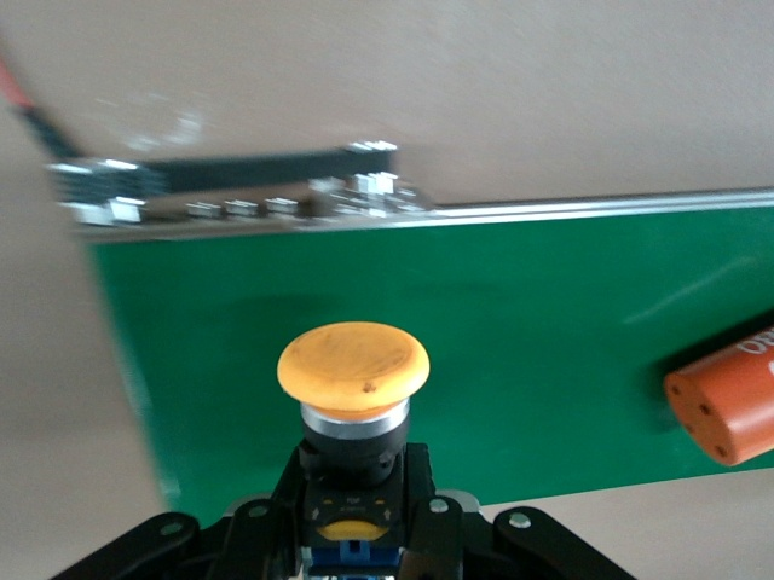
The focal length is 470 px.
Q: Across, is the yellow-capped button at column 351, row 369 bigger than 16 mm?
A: Yes
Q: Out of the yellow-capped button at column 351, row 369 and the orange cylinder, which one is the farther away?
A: The orange cylinder
